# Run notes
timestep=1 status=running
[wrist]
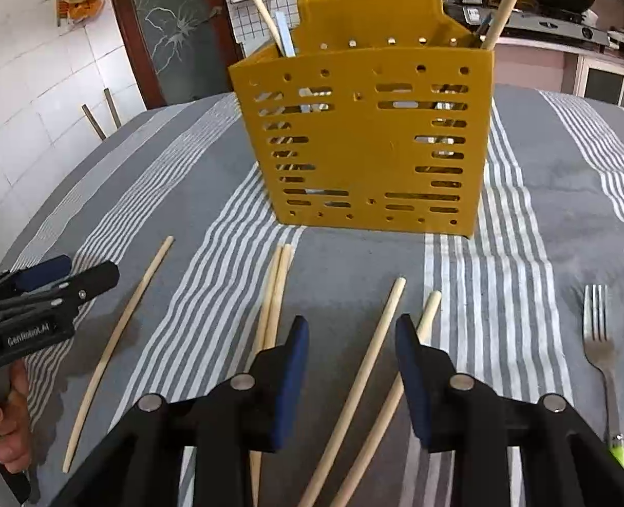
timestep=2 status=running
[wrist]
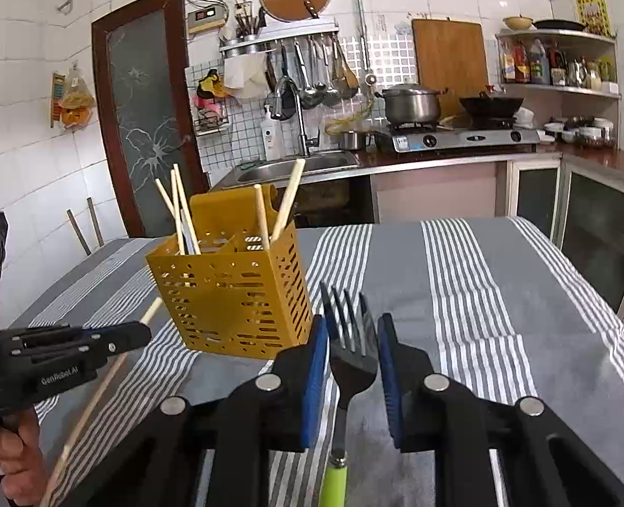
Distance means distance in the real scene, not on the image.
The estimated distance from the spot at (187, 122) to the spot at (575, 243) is two hundred seven centimetres.
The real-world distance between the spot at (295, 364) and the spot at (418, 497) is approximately seventeen centimetres.
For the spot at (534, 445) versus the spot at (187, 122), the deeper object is the spot at (187, 122).
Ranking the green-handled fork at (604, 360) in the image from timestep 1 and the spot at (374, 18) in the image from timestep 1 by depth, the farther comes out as the spot at (374, 18) in the image from timestep 1.
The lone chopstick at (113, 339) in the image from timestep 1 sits twenty centimetres from the camera.
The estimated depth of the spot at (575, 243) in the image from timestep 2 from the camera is one hundred ten centimetres.
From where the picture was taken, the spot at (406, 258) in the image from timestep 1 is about twenty centimetres away.
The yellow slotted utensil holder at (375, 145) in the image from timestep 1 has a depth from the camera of eighteen centimetres.
